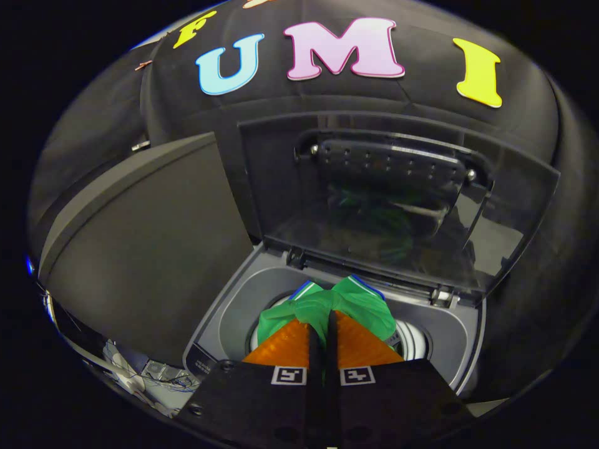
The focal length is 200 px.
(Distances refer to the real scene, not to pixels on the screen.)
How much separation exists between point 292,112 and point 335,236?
567mm

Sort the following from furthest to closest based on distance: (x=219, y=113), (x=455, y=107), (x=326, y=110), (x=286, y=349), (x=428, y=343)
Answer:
1. (x=219, y=113)
2. (x=326, y=110)
3. (x=455, y=107)
4. (x=428, y=343)
5. (x=286, y=349)

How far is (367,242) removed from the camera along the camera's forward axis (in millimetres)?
234

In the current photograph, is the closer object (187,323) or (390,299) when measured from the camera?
(390,299)

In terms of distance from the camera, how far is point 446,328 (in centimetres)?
18.9

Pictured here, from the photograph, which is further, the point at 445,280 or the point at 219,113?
the point at 219,113

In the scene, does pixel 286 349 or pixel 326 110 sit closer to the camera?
pixel 286 349

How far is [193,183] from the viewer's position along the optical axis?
261 millimetres

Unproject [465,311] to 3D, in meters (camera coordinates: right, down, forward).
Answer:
(0.217, 0.133, 0.180)

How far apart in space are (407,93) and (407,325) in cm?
65.0

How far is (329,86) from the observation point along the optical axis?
0.483m

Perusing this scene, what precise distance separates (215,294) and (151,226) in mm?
182

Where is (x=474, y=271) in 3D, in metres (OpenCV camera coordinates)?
(0.208, 0.064, 0.173)

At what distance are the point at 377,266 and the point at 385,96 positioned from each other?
1.798 feet

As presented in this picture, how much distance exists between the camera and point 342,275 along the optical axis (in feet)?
0.893

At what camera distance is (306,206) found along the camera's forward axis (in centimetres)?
25.3

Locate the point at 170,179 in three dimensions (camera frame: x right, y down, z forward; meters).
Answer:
(-0.171, -0.068, 0.224)

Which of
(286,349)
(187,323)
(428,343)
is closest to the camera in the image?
(286,349)

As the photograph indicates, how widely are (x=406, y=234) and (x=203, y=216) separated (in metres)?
0.281

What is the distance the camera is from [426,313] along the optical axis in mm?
211

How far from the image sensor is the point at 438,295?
0.670ft

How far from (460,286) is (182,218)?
1.280ft

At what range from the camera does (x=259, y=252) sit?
331mm
